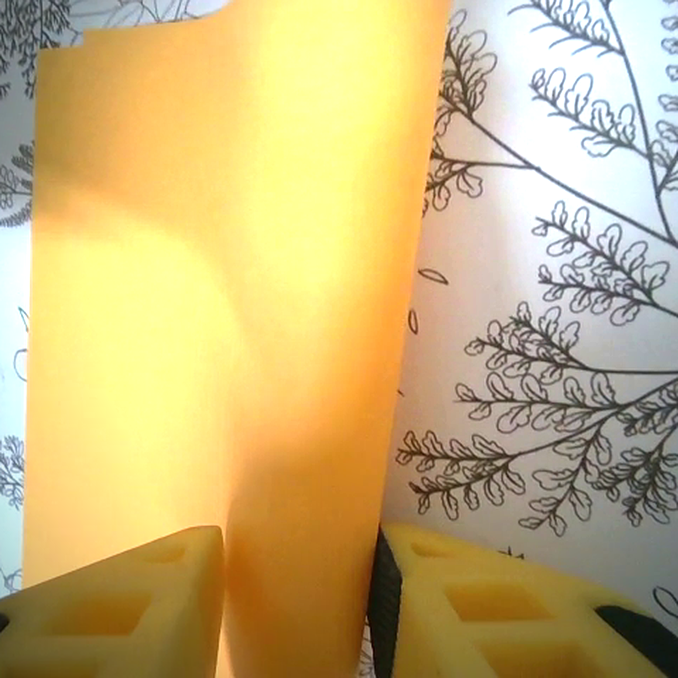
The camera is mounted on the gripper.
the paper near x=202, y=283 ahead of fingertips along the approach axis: 0.026m
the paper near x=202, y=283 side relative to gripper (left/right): left
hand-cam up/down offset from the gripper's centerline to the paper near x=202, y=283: 0.038m up
